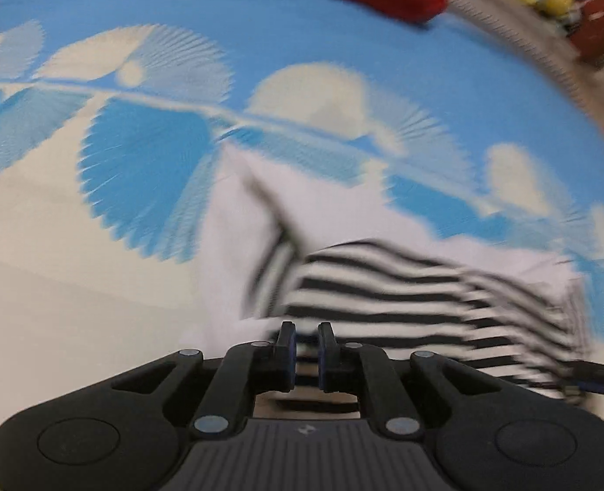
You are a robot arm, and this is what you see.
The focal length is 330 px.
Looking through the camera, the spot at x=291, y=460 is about 5.0cm away.
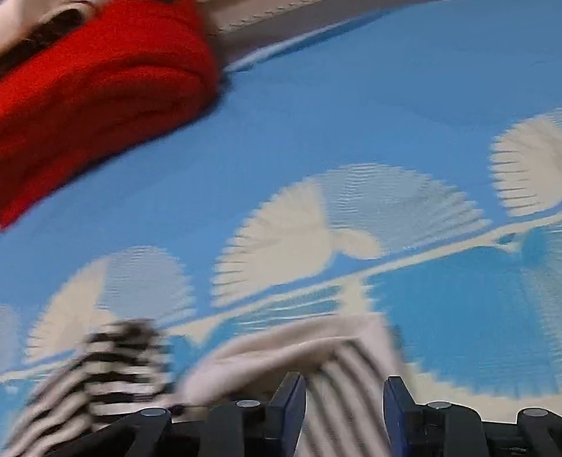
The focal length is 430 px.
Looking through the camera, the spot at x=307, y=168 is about 52.1cm away.
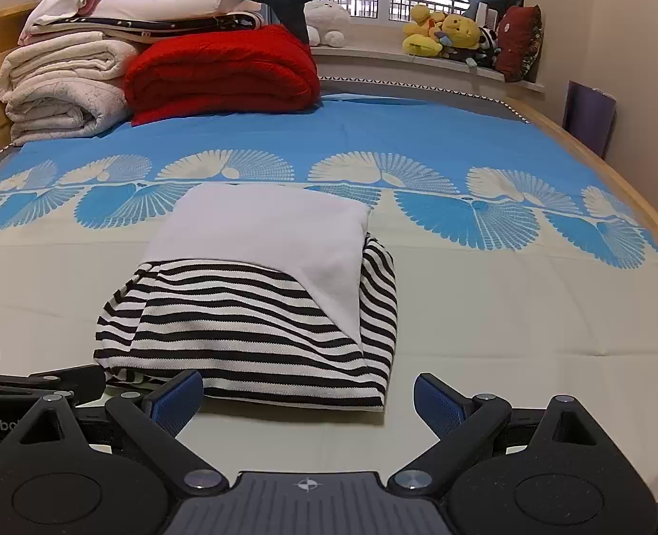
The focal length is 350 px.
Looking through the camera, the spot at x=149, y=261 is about 33.1cm away.
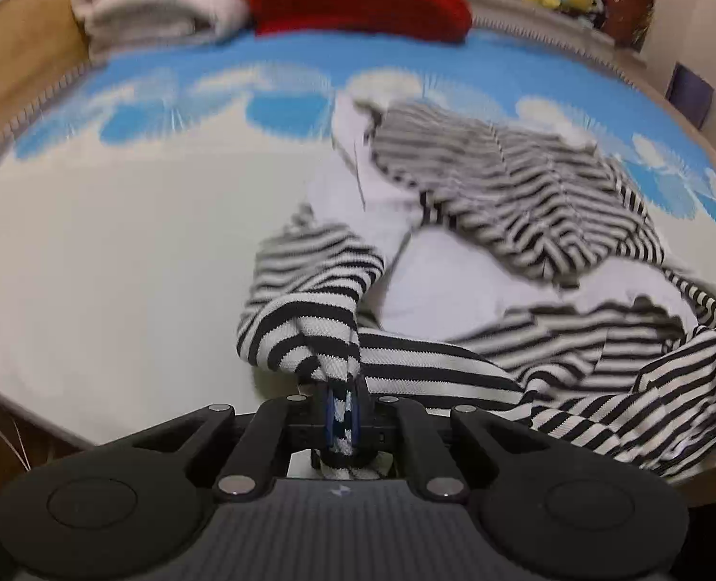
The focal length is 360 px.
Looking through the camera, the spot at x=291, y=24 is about 72.1cm away.
